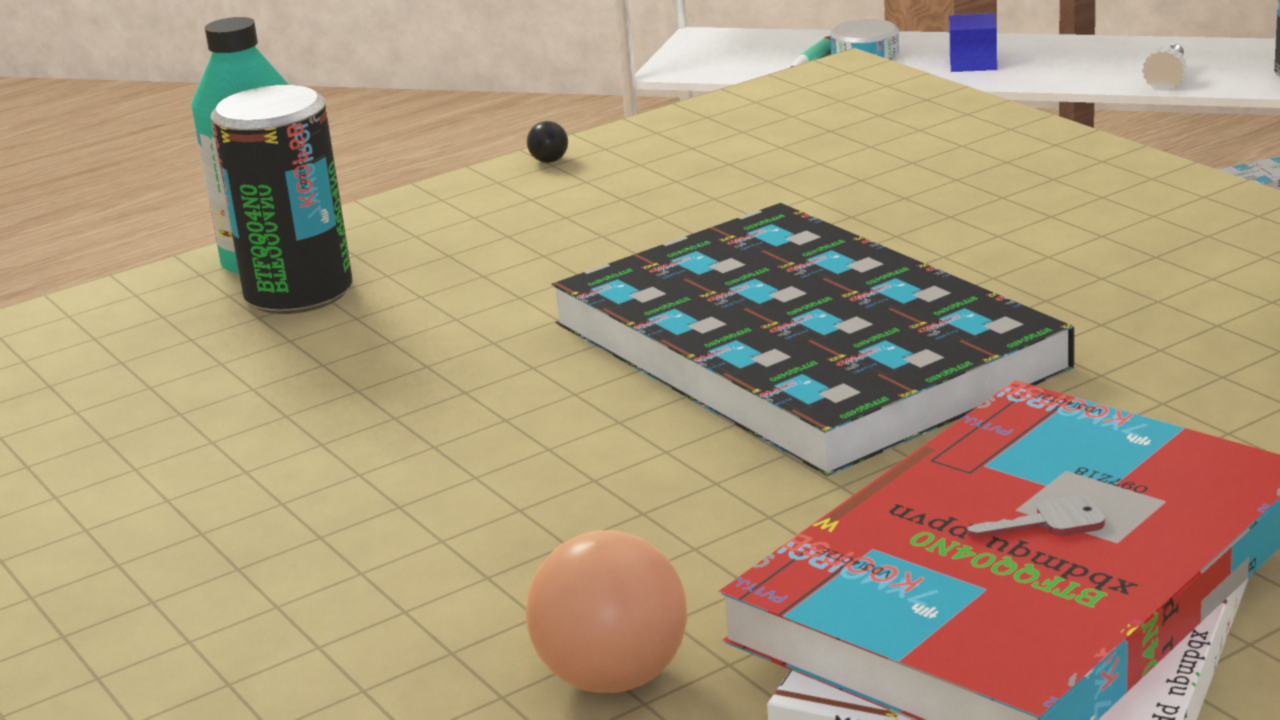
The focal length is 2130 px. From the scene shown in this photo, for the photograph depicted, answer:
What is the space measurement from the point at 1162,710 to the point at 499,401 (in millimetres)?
440

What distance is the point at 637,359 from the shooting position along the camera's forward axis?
45.48 inches

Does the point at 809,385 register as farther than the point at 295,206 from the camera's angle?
No

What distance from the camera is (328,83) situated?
4674 mm

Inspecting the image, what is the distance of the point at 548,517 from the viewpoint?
1.021 m

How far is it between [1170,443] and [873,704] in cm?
20.8

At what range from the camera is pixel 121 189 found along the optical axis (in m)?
4.203

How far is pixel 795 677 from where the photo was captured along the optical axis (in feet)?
2.783

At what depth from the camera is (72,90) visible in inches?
189.20

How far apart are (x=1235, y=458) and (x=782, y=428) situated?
229mm

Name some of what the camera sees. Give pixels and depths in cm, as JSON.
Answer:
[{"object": "book", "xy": [812, 334], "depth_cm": 111.9}, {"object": "can", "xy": [282, 198], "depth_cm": 122.5}]

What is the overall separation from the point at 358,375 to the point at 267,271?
4.34 inches

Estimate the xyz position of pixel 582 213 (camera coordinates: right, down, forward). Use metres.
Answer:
(-0.037, -0.094, 1.365)

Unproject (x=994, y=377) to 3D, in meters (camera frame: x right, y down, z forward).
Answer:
(0.180, 0.009, 1.084)

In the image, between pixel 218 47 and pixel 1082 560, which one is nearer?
pixel 1082 560

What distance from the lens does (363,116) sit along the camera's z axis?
14.689 ft

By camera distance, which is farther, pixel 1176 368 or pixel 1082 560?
pixel 1176 368

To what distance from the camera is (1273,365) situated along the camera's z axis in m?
1.099
